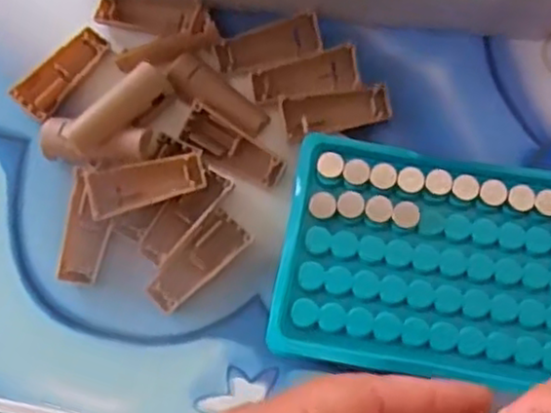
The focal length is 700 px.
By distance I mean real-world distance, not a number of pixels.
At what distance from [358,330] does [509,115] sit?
12.7 centimetres

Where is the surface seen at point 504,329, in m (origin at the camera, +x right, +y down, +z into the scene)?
(0.095, 0.051, 0.283)

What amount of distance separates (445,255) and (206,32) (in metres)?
0.151

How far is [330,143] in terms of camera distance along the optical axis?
30.7 centimetres

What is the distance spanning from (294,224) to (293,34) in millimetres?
95

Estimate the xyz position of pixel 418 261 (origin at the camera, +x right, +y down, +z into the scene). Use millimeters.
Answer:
(61, 23, 295)

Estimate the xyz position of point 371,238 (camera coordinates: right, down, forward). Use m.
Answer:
(0.041, 0.014, 0.299)

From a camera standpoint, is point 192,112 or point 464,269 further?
point 192,112

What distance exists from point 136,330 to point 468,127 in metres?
0.178

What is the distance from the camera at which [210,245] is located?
310mm

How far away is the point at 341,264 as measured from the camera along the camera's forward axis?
0.297 meters

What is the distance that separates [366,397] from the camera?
0.687ft

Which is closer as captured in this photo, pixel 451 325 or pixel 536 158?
pixel 451 325

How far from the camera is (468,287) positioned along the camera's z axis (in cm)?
28.9

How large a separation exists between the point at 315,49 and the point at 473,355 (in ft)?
0.517

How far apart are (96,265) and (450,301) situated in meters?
0.154

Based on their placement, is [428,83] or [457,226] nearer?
[457,226]

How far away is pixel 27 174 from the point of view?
33.5 cm

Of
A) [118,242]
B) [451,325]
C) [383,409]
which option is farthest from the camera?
[118,242]

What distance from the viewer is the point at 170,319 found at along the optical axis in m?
0.307

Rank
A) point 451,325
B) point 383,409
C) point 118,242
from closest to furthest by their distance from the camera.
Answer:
point 383,409 < point 451,325 < point 118,242

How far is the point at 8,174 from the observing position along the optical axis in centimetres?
33.6

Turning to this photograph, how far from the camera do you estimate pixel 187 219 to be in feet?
1.033
